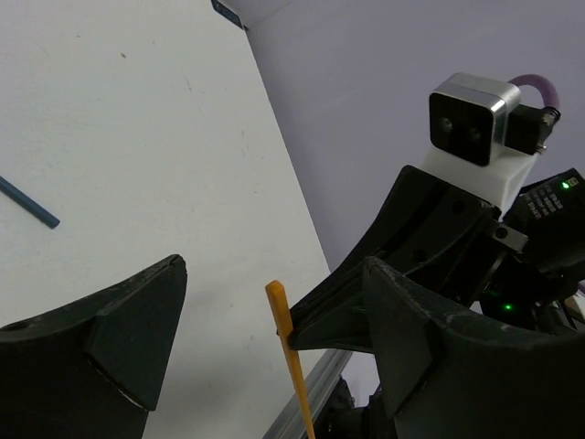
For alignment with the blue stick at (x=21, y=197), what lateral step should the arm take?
197 mm left.

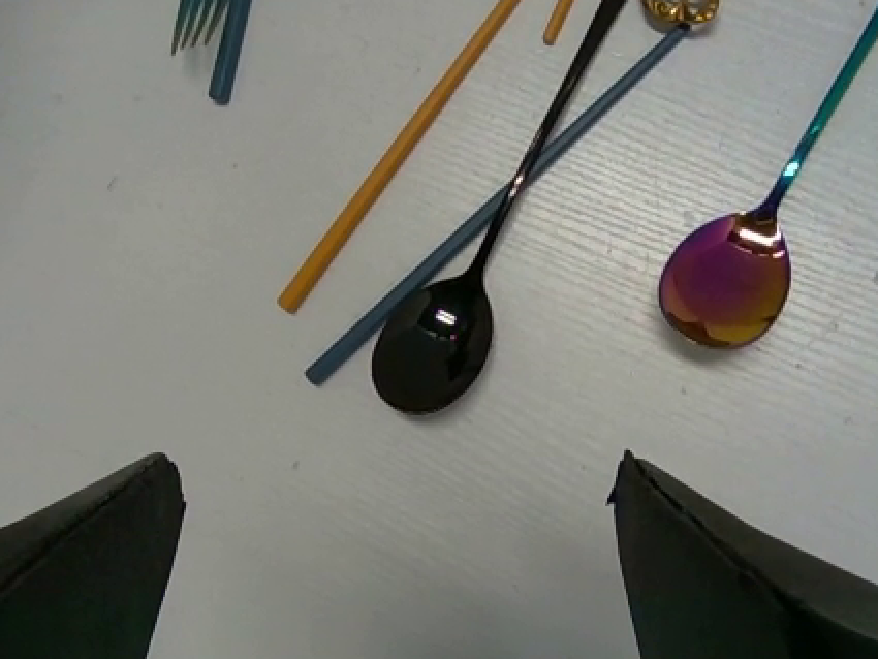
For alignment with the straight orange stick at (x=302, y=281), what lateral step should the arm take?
44 mm left.

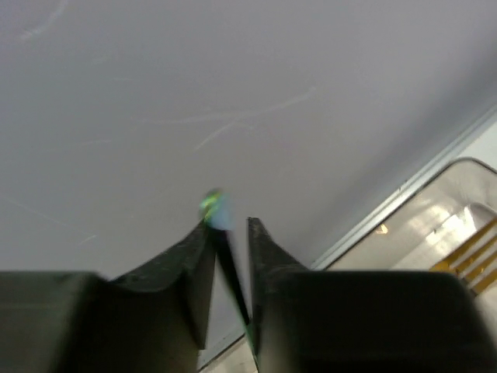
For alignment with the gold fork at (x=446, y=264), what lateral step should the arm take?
138 mm right.

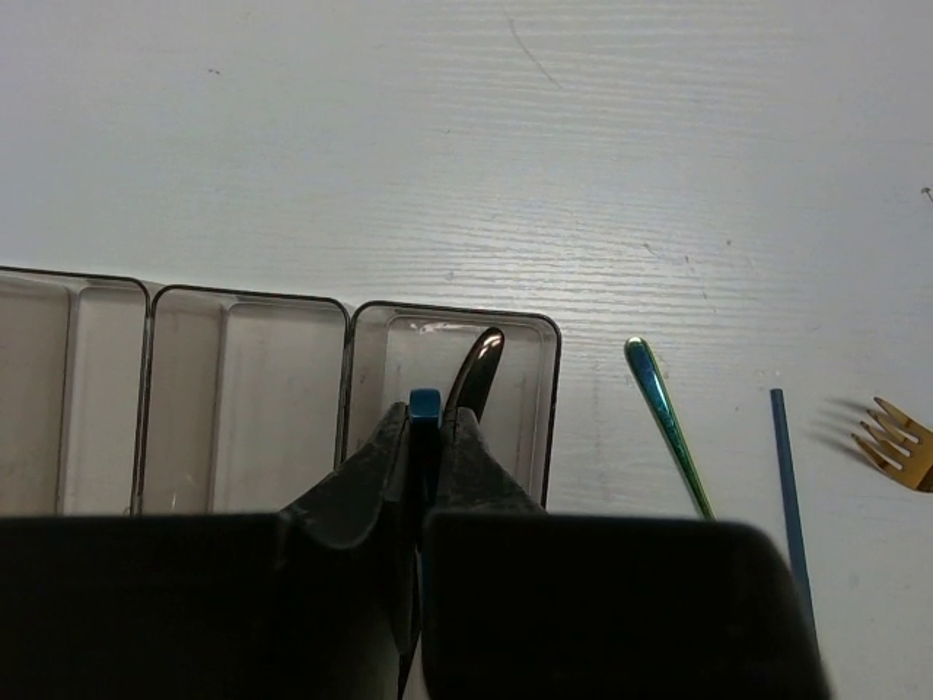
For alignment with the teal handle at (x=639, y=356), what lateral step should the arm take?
89 mm right.

